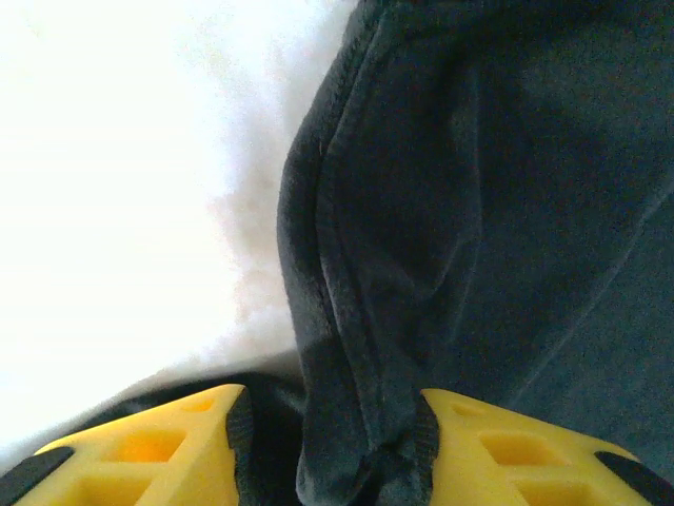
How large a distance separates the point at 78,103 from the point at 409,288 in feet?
0.347

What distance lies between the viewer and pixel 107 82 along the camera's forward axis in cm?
10.7

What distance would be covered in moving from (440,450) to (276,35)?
0.109m

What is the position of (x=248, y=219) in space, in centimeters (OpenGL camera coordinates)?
(-2.6, 1.2, -13.0)

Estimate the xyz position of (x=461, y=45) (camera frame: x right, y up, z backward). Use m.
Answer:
(0.038, 0.061, -0.118)

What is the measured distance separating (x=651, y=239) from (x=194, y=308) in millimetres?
180

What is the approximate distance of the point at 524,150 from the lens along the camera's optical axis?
0.135 meters

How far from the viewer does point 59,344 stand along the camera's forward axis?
12.9 centimetres

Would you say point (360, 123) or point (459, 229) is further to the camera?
point (459, 229)

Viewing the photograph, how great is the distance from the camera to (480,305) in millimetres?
148

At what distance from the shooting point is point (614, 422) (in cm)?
19.1

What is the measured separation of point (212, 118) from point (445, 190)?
7.2 centimetres

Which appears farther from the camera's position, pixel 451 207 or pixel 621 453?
pixel 451 207

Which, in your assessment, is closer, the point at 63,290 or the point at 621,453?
the point at 621,453

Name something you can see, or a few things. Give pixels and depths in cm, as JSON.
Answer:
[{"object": "black t-shirt", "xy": [474, 210], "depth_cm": 13.2}]

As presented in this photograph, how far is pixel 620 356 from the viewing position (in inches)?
7.12

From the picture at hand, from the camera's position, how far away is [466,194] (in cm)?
12.9

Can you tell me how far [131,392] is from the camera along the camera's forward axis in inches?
5.58
